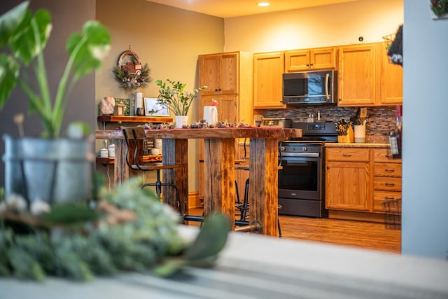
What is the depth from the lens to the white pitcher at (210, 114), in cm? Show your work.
Edges: (210, 105), (210, 124)
Actual size across the line of sight ≈ 15.7 cm
Size in the image = 124 − 105 = 19 px
Focal length ≈ 570 px
Depth = focal length × actual size ÷ size in the image = 570 × 15.7 ÷ 19 = 471.0 cm
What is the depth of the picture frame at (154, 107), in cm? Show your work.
Edges: (144, 108), (168, 109)
Actual size across the line of sight ≈ 31.1 cm
Size in the image = √((168 − 144)² + (109 − 108)²) = 24 px
Depth = focal length × actual size ÷ size in the image = 570 × 31.1 ÷ 24 = 738.6 cm
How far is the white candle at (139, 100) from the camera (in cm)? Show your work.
Edges: (138, 91), (139, 108)
Actual size across the line of sight ≈ 20.1 cm
Size in the image = √((139 − 138)² + (108 − 91)²) = 17 px
Depth = focal length × actual size ÷ size in the image = 570 × 20.1 ÷ 17 = 673.9 cm
